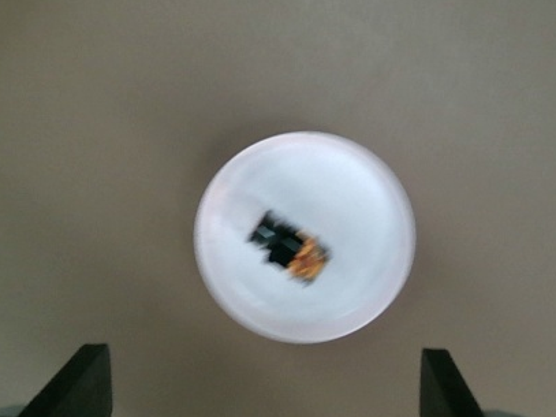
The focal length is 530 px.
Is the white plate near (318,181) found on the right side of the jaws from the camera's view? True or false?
true
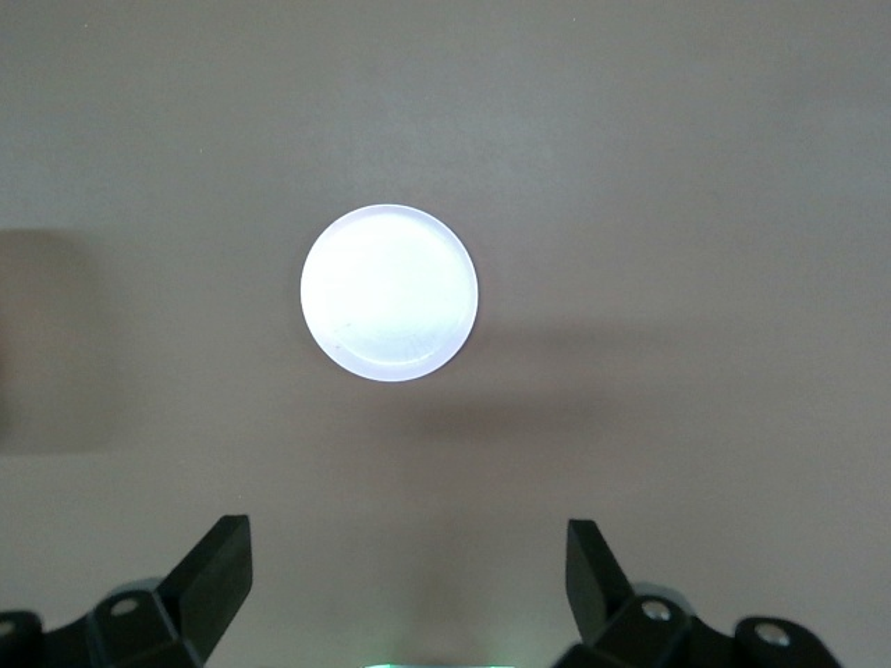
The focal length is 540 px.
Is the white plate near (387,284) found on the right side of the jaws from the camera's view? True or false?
false
